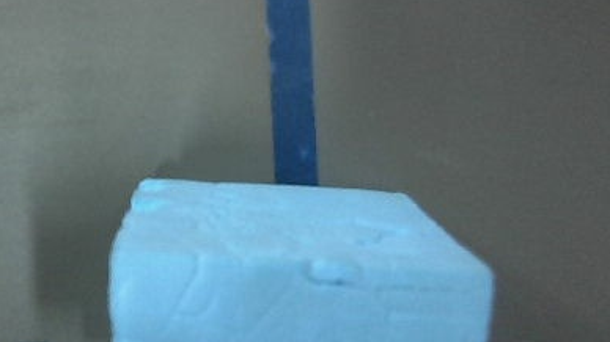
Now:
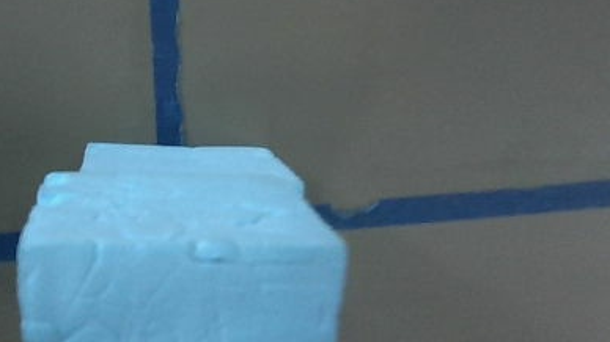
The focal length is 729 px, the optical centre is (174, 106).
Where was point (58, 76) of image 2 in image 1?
out of view
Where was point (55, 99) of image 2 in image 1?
out of view
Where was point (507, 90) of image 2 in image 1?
out of view
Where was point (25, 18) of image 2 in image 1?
out of view
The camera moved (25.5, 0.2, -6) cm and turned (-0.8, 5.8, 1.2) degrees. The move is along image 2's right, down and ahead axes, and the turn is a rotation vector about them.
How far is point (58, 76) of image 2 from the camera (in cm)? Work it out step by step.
In image 1: out of view, so can't triangulate
Estimated depth ≈ 24.2 cm
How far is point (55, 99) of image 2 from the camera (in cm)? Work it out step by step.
In image 1: out of view, so can't triangulate
Estimated depth ≈ 24.3 cm
